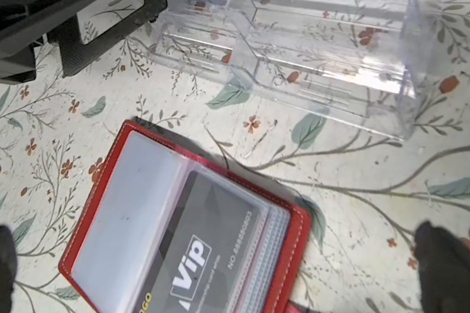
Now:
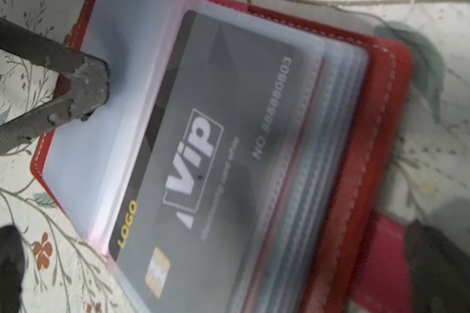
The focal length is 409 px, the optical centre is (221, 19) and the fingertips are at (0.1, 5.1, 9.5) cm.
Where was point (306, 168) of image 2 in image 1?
[255, 275]
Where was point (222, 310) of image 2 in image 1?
out of view
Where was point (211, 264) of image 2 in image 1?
out of view
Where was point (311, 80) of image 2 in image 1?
[261, 226]
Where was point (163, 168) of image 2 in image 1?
[171, 271]
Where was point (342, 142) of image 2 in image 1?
[274, 262]
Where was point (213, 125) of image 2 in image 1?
[205, 246]
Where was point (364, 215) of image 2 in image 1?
[283, 303]
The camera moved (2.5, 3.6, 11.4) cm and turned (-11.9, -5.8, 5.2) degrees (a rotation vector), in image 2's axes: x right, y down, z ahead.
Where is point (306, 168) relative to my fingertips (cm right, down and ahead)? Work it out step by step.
In image 1: (255, 275)
Lens distortion: small
With the camera's turn undone = (255, 275) rotated by (11.9, 5.8, -5.2) degrees = (310, 167)
Parallax in x = 310 − 306 = 4 px, too small to triangulate
Depth by eye ≈ 10.3 cm
Right of the camera ≈ 2.1 cm
Down from the camera ≈ 3.5 cm
From the fingertips = (right, down, depth) − fingertips = (2.1, 3.5, 10.3) − (0.1, 5.1, 9.5) = (2.0, -1.6, 0.8) cm
Would closing now pinch that exact spot? maybe
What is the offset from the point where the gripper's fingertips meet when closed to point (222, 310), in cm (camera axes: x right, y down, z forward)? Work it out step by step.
In image 1: out of view, so can't triangulate
Depth by eye ≈ 10.7 cm
Right of the camera ≈ 0.0 cm
Down from the camera ≈ 7.1 cm
From the fingertips = (right, down, depth) − fingertips = (0.0, 7.1, 10.7) − (0.1, 5.1, 9.5) = (-0.1, 2.0, 1.2) cm
Would closing now pinch that exact spot? no
